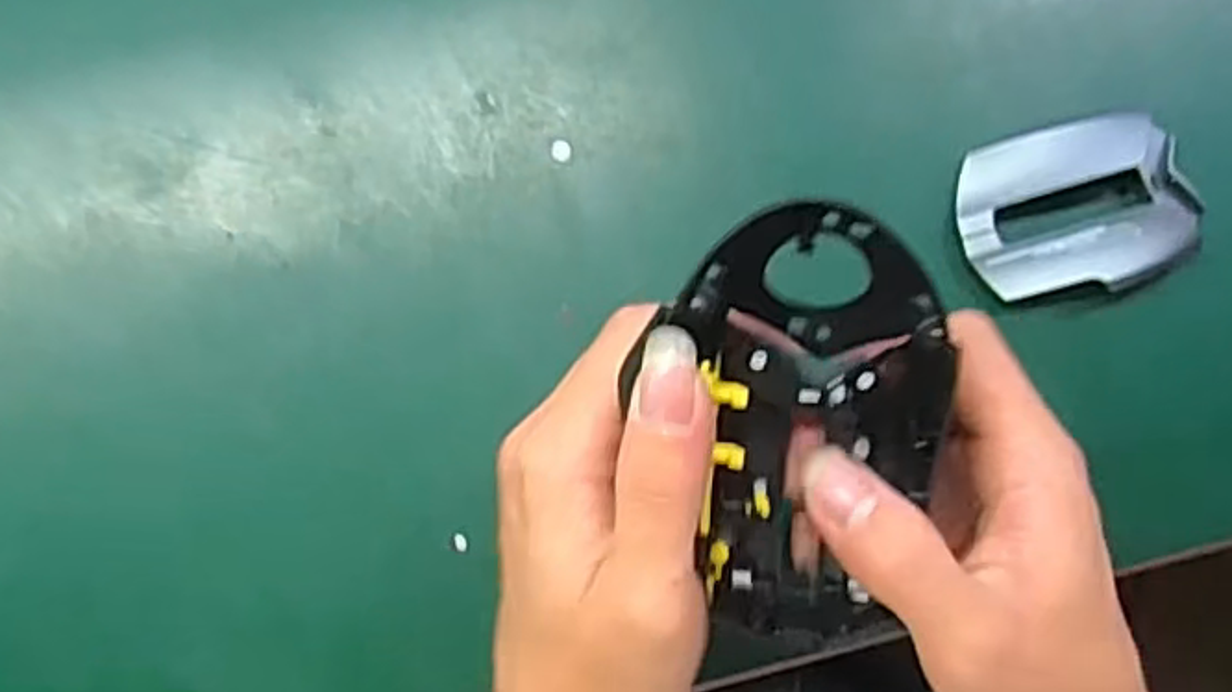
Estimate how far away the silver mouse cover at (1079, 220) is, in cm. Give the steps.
Opposite edges: (952, 209), (1204, 210)
Real size ≈ 8.5 cm
Apparent size = √((1204 - 952)² + (210 - 209)²) = 252 px
Focal length ≈ 1080 px
Distance from the camera = focal length × real size / apparent size = 1080 × 8.5 / 252 = 36.4 cm
